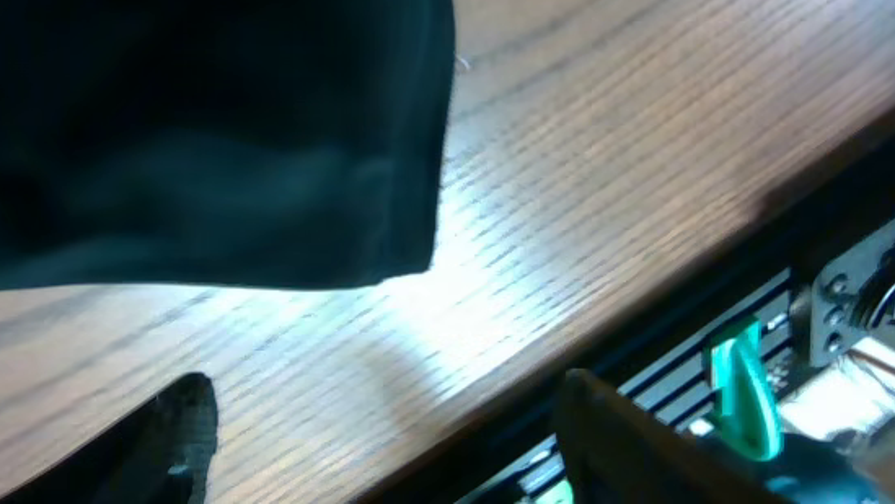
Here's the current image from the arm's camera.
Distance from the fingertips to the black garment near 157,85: 7.7 cm.
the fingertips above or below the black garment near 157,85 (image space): Below.
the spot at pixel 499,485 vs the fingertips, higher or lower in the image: Lower.
